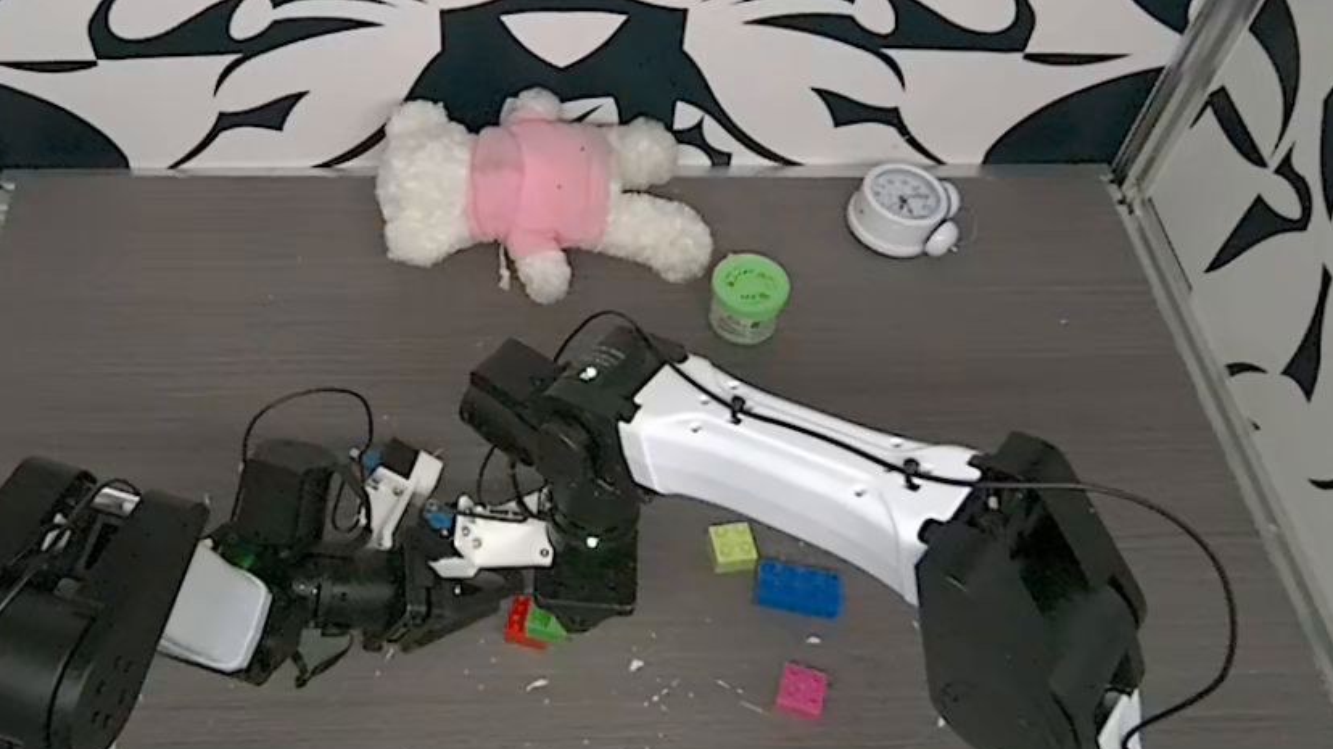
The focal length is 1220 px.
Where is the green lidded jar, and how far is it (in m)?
(747, 290), 1.082 m
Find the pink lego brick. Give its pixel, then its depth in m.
(802, 693), 0.879 m
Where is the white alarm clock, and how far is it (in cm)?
(900, 206), 116.1 cm
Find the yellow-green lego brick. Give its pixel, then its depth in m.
(731, 553), 0.956 m
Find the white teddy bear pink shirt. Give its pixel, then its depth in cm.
(551, 189), 109.7 cm
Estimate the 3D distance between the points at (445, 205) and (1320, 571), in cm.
80.0
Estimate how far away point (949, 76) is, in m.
1.189
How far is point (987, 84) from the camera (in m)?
1.197
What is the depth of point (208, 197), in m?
1.239
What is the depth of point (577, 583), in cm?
79.1
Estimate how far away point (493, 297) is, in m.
1.132
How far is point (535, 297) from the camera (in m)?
1.119
